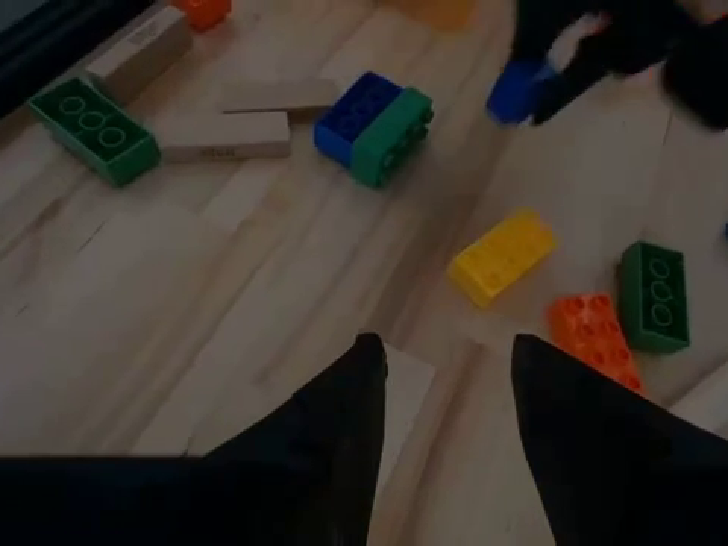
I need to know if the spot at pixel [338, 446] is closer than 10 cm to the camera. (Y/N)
Y

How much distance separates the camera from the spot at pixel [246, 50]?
36.0 cm

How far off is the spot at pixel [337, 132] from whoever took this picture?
30.7 cm

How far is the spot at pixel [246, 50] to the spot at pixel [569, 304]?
28.2 cm

